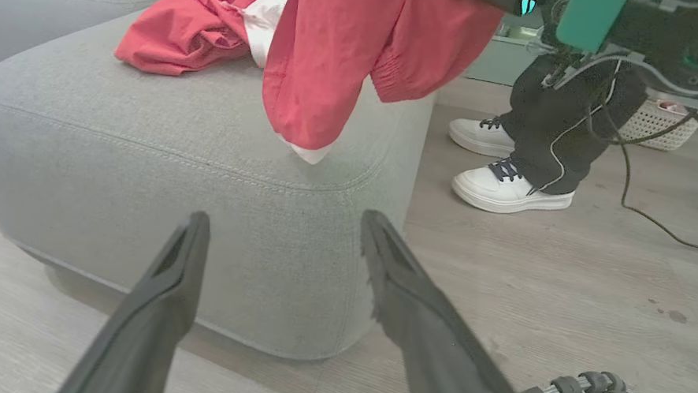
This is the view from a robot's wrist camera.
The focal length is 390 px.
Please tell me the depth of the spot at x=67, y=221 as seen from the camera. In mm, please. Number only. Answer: 414
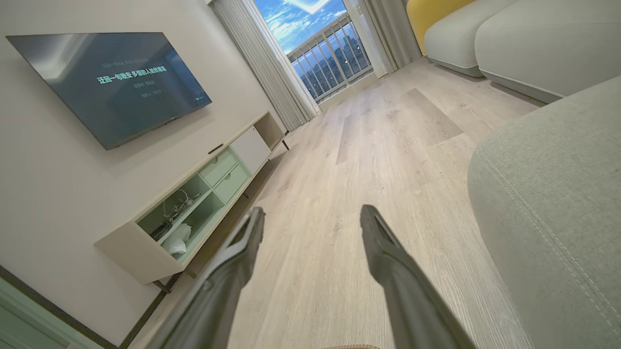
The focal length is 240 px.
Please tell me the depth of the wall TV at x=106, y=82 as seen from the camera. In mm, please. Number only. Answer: 1572
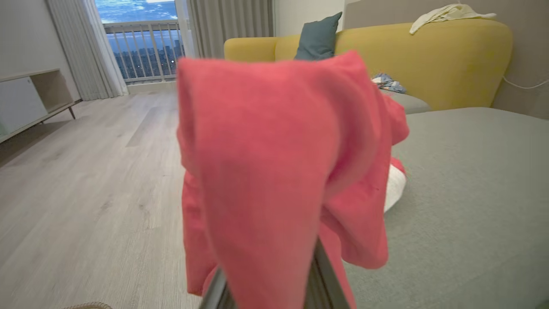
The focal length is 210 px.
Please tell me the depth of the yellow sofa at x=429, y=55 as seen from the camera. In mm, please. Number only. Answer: 1001
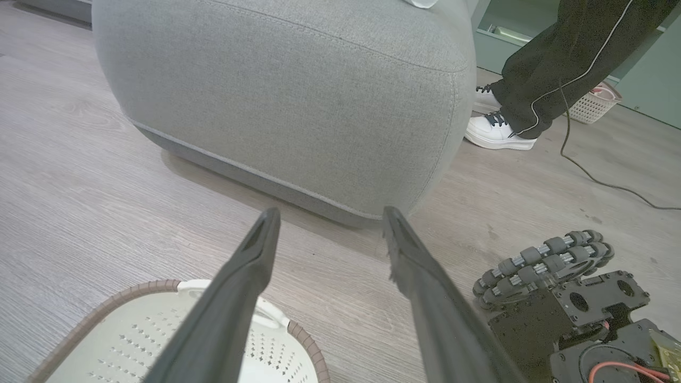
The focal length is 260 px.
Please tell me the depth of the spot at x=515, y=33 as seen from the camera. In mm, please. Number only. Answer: 1360
